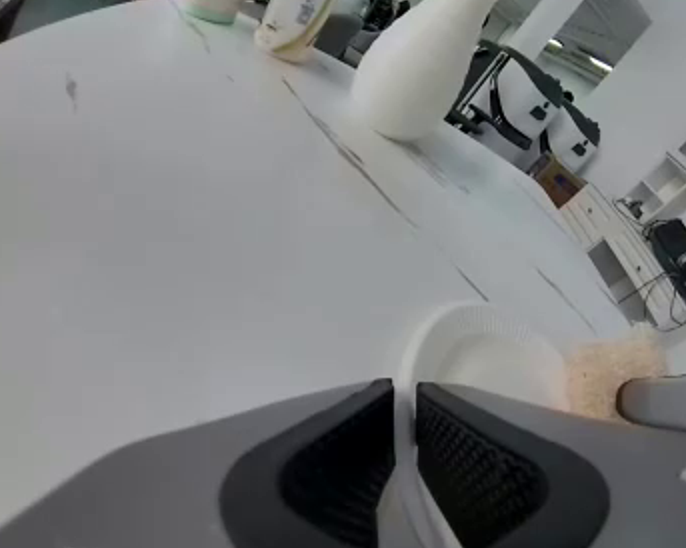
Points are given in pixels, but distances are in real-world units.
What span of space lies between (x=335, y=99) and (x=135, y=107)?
0.19m

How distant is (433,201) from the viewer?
0.24m

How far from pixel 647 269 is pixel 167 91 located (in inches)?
74.52

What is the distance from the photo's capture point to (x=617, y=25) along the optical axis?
1.90m

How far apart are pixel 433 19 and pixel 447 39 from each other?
0.069 feet

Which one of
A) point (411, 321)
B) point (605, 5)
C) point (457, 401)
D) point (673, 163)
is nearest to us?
point (457, 401)

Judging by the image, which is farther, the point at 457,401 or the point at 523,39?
the point at 523,39

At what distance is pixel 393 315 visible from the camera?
0.478ft

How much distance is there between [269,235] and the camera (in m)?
0.14

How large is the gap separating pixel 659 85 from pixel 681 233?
1.55m

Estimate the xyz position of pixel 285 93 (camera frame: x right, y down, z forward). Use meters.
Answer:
(-0.056, -0.156, 0.238)

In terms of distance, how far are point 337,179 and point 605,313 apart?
1.144 ft

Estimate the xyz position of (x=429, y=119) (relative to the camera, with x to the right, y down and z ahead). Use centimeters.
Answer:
(8.0, -15.0, 25.8)

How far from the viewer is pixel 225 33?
0.874 ft

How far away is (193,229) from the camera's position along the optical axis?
125 millimetres

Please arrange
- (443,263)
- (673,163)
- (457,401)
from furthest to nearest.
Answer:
(673,163)
(443,263)
(457,401)

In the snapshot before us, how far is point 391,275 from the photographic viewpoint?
162 millimetres

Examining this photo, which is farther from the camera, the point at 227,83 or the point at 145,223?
the point at 227,83

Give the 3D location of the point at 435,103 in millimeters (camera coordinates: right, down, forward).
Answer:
(82, -159, 243)

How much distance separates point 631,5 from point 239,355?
4014 millimetres

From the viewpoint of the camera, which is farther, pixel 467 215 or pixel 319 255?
pixel 467 215

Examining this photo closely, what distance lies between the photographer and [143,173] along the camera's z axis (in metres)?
0.13

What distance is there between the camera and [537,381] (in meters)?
0.16
